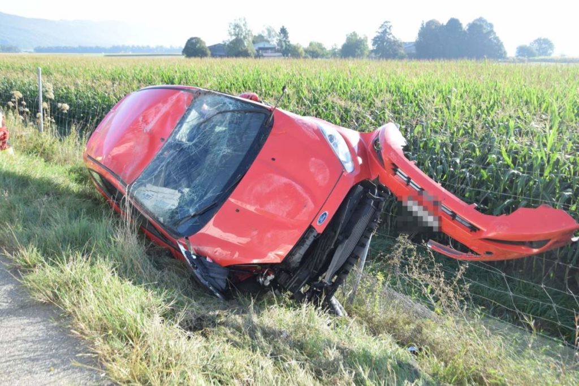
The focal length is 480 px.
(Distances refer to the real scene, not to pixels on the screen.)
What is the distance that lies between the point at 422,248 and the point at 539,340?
5.06ft

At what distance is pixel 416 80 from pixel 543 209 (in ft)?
25.8

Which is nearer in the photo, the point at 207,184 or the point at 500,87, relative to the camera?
the point at 207,184

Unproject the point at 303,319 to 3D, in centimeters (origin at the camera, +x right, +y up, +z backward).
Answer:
(10, -88, -329)

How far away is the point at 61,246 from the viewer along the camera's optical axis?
157 inches

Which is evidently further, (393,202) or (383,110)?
(383,110)

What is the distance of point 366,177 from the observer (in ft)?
11.8

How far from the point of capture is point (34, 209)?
4.86 meters

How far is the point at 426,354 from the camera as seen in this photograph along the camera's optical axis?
3256 mm

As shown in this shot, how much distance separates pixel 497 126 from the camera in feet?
18.0

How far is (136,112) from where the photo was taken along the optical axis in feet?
15.6

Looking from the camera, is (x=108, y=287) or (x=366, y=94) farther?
(x=366, y=94)

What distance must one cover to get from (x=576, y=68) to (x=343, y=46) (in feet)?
178

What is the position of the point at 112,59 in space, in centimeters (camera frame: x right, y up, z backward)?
(-1157, 871, -3102)

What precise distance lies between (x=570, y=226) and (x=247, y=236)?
2.12 metres

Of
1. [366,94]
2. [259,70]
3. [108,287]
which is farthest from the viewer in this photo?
[259,70]

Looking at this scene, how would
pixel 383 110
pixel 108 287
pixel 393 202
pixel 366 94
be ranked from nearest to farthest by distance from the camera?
pixel 108 287
pixel 393 202
pixel 383 110
pixel 366 94

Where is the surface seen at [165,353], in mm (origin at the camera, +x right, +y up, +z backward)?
(-692, -895, -2650)

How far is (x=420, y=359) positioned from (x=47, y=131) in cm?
818

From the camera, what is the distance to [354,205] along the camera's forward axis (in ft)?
11.7

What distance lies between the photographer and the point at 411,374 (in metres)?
2.81

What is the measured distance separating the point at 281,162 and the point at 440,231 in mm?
1261

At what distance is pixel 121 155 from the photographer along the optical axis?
4.50 metres
